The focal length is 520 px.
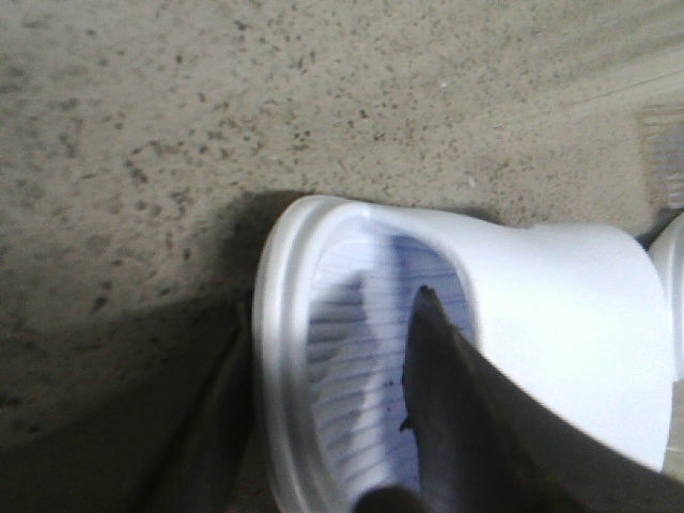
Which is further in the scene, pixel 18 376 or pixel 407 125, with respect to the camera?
pixel 407 125

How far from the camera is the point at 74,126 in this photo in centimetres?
10.9

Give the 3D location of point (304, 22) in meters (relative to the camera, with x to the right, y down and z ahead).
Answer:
(-0.012, -0.064, 0.160)

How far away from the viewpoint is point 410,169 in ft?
0.613

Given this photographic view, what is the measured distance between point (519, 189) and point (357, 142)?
10.5cm

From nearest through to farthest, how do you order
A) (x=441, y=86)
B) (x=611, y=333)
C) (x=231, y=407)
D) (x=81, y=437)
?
1. (x=81, y=437)
2. (x=231, y=407)
3. (x=611, y=333)
4. (x=441, y=86)

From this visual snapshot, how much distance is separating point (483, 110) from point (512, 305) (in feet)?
0.340

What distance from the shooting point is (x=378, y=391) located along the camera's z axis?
5.88 inches

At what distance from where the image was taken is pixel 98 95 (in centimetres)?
11.4

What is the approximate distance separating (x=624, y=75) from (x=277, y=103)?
31.7 centimetres

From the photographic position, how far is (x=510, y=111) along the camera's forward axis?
24.4 centimetres

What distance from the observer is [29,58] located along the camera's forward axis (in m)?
0.105

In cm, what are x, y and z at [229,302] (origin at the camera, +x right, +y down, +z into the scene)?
(-2.8, 1.7, 12.9)

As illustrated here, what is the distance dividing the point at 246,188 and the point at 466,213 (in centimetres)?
10.3

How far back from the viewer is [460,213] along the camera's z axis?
0.205 metres

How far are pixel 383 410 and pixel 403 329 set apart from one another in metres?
0.024

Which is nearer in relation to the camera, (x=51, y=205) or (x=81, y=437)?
(x=81, y=437)

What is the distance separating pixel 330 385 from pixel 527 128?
0.172 m

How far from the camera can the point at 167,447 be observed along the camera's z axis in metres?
0.069

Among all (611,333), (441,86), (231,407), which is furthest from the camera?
(441,86)

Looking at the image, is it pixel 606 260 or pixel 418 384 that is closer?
pixel 418 384

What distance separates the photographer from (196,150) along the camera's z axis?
0.421 feet

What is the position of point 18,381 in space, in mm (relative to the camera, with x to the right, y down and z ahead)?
(-59, 27, 96)
